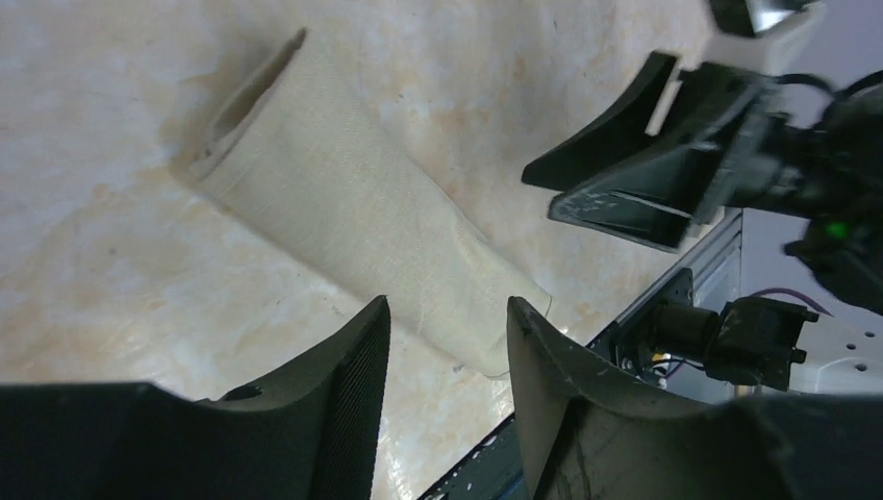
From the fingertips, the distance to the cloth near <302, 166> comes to 105 millimeters.
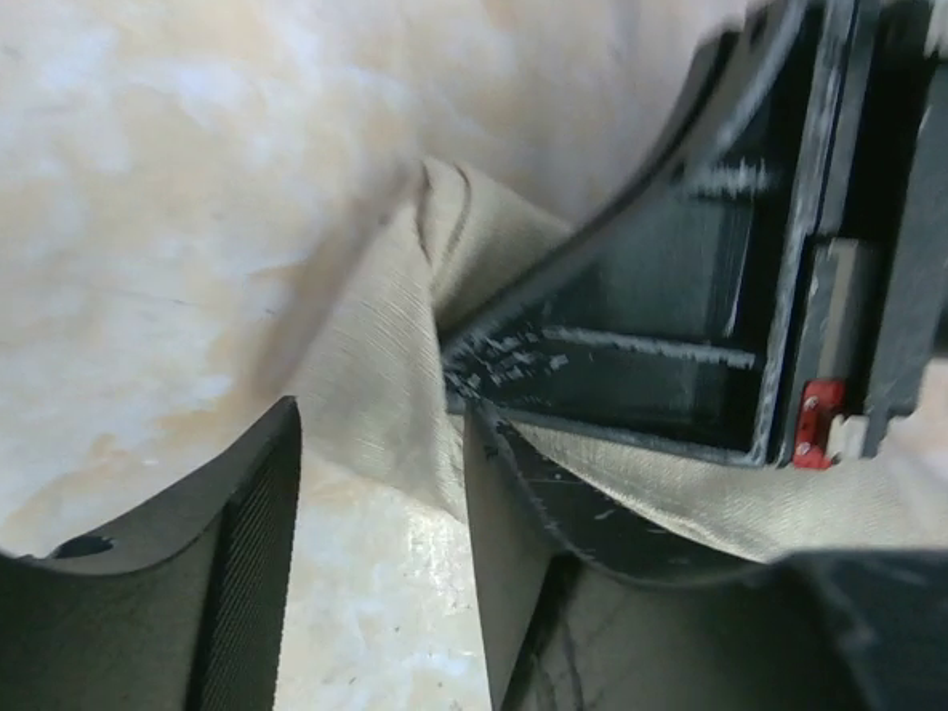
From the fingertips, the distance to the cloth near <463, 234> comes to 62 millimeters.
